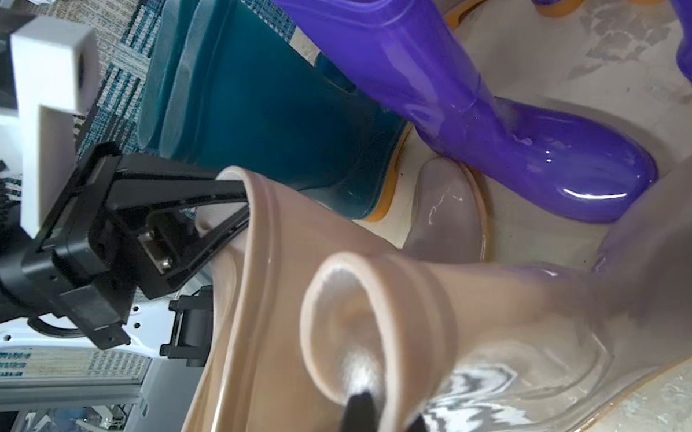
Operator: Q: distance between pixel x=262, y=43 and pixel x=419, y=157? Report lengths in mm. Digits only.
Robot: 230
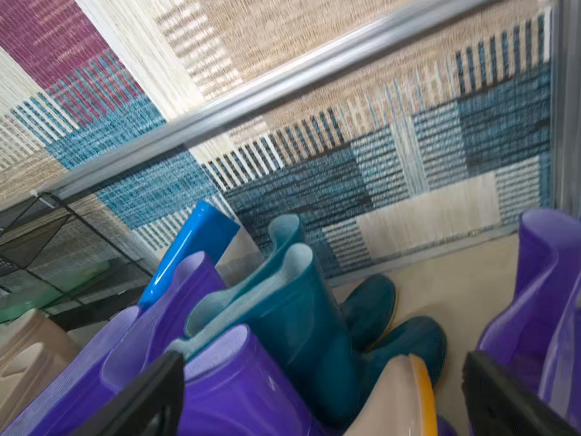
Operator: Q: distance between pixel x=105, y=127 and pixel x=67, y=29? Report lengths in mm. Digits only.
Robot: 130
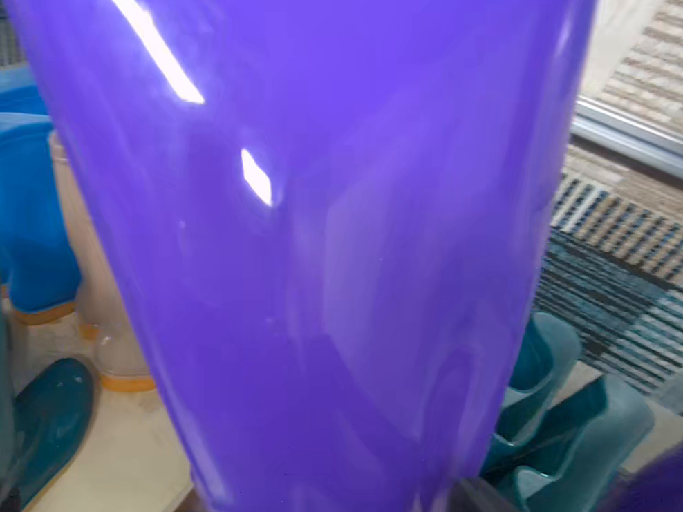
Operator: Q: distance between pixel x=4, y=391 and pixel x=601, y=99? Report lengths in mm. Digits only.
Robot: 630
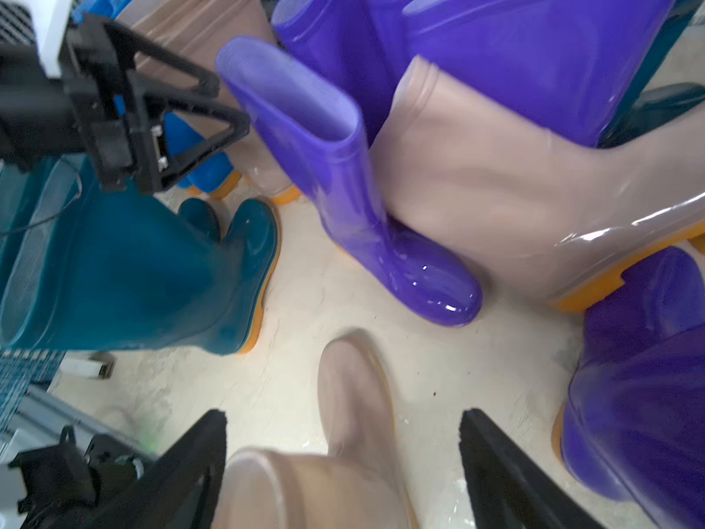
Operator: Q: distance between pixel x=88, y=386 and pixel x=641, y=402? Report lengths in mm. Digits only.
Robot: 722
